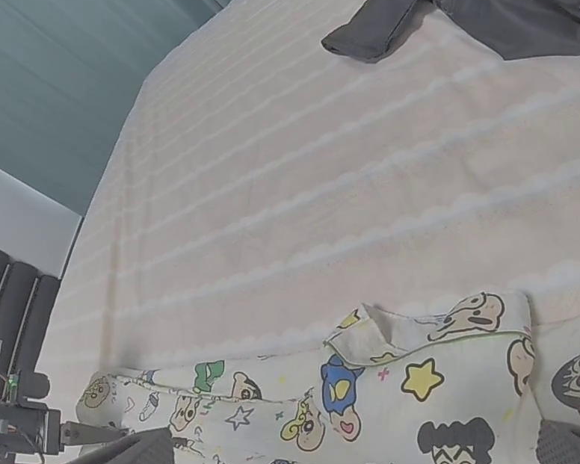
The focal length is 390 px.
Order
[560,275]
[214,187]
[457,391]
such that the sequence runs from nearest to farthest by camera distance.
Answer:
[457,391], [560,275], [214,187]

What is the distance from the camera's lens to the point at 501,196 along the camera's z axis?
0.267 m

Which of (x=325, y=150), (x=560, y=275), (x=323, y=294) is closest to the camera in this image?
(x=560, y=275)

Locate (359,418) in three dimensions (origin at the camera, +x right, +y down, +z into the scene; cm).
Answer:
(4.0, 11.3, 21.7)

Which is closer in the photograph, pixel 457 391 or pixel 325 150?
pixel 457 391

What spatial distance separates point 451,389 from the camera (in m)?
0.186

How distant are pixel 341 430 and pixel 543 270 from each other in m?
0.170

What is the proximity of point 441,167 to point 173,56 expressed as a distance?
4.163 feet

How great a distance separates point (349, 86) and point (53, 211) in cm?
247.6

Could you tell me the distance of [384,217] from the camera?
33.6 centimetres

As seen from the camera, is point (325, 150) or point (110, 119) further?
point (110, 119)

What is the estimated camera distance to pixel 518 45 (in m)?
0.307

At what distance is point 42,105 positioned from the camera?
1.801 meters

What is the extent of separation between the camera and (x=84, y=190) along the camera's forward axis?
231.9 centimetres

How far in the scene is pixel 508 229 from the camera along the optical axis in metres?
0.252

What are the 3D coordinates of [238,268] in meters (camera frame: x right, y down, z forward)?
(-0.059, 0.042, 0.442)

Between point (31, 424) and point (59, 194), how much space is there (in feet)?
7.738

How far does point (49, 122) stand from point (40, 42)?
1.590 ft

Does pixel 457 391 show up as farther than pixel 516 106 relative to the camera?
No

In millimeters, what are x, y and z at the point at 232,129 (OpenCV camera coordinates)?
(-99, -170, 640)

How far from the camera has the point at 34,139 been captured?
196.4 centimetres

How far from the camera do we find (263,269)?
16.30 inches

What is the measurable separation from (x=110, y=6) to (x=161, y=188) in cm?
119.8
